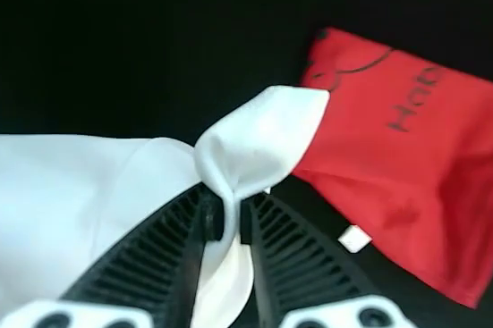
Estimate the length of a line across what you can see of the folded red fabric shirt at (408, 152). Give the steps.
Real size ~ 14.1 cm
Endpoints: (373, 241), (442, 67)
Size in the image = sqrt((442 - 373)**2 + (241 - 67)**2) = 187 px
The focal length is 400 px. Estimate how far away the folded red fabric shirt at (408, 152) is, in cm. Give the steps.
Depth = focal length * real size / size in the image = 400 * 14.1 / 187 = 30.2 cm
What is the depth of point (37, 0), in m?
0.289
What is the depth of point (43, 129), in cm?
27.7
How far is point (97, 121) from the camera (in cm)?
28.1
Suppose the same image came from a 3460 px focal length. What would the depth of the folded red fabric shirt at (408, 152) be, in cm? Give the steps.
Depth = focal length * real size / size in the image = 3460 * 14.1 / 187 = 260.9 cm
